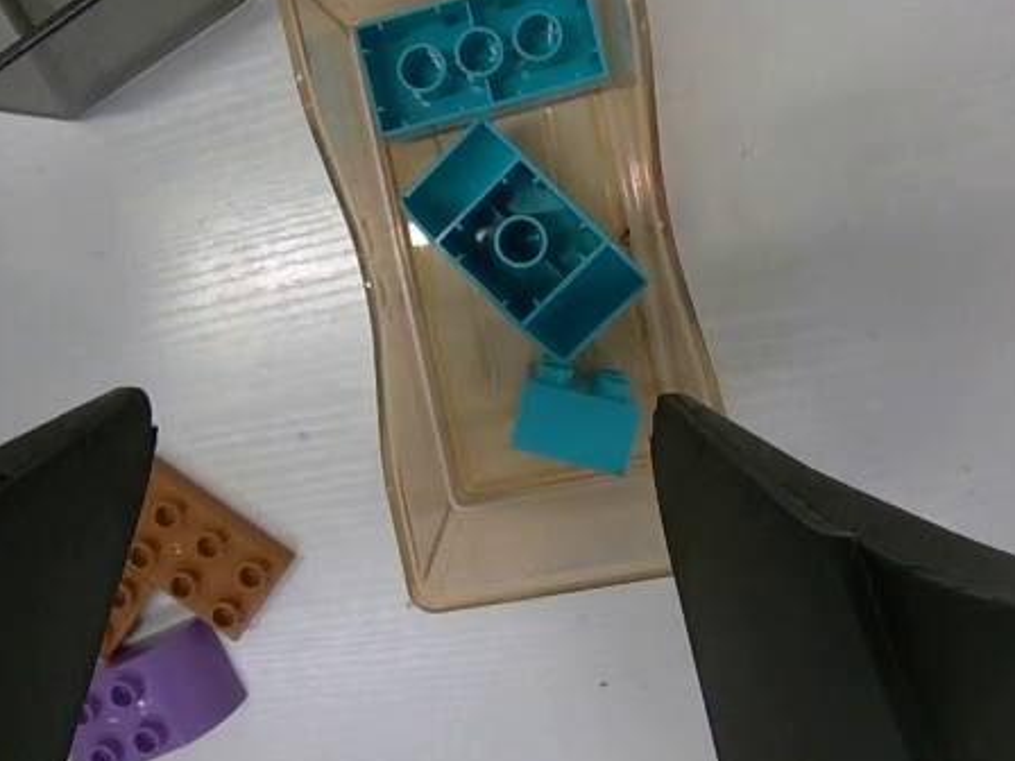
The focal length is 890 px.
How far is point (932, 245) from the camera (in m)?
0.25
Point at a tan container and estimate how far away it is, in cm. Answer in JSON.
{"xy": [470, 533], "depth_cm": 25.5}
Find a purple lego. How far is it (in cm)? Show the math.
Position in the image: (152, 707)
Endpoints: (122, 653), (171, 750)
Span in the image = sqrt((171 - 122)^2 + (750 - 653)^2) = 109 px
True span: about 3.3 cm
Distance = focal length * true span / span in the image = 890 * 3.3 / 109 = 26.9 cm
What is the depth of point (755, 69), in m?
0.25
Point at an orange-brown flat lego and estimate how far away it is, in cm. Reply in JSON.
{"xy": [205, 556], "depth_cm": 27.4}
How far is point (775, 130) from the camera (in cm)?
25.2
